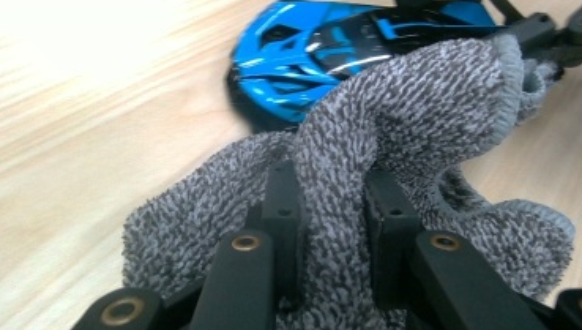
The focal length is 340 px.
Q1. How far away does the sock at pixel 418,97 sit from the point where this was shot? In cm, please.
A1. Depth: 8.1 cm.

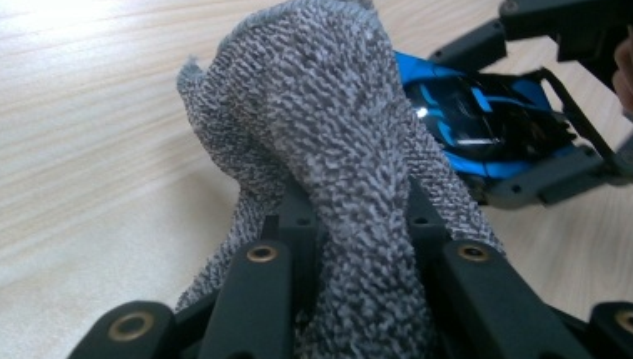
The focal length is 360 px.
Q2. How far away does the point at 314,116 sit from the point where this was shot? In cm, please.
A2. Depth: 8.2 cm.

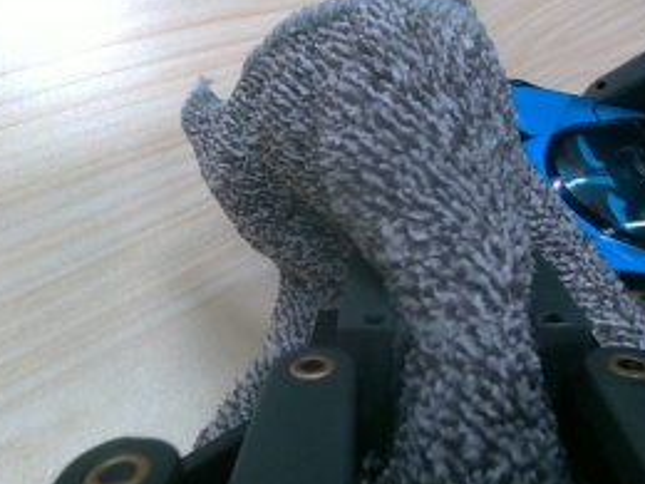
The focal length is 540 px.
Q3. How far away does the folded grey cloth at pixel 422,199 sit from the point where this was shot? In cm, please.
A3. Depth: 8.0 cm.

